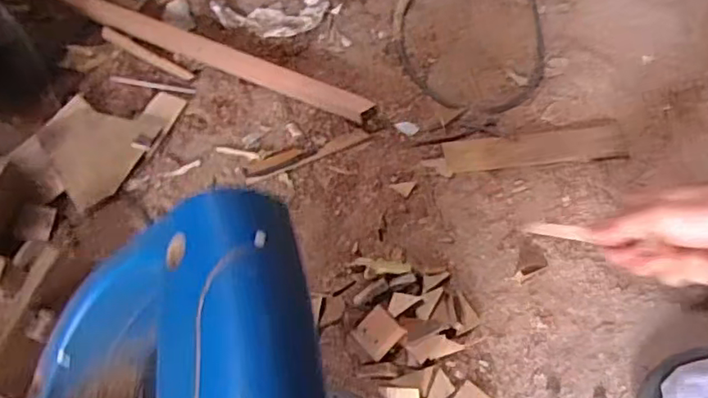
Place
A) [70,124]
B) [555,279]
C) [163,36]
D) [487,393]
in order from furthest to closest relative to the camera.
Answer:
[163,36] → [70,124] → [555,279] → [487,393]

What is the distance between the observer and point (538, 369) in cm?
49.4

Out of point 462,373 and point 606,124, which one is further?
point 606,124

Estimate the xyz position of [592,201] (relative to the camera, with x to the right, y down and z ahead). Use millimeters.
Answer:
(234, 2, 575)

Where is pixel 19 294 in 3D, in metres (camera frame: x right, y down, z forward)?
(-0.268, 0.076, 0.468)

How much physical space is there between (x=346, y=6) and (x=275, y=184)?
0.251 metres

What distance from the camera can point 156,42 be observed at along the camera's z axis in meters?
0.673

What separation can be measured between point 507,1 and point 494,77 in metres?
0.120

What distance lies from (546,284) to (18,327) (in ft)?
1.467

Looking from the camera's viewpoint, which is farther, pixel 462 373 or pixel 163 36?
pixel 163 36

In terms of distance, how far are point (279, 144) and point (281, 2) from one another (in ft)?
0.702

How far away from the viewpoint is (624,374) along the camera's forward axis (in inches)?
19.25

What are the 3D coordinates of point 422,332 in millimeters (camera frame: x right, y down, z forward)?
(57, 112, 489)

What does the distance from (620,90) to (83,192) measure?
574 mm

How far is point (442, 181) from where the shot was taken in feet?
1.927

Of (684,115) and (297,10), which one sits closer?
(684,115)

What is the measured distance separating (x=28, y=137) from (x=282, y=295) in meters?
0.576

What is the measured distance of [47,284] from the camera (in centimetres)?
48.0

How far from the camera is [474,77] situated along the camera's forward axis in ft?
2.145

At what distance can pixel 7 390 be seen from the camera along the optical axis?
17.85 inches

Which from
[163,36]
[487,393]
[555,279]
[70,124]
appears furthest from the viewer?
[163,36]

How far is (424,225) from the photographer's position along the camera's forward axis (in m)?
0.566

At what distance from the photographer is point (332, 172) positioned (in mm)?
592
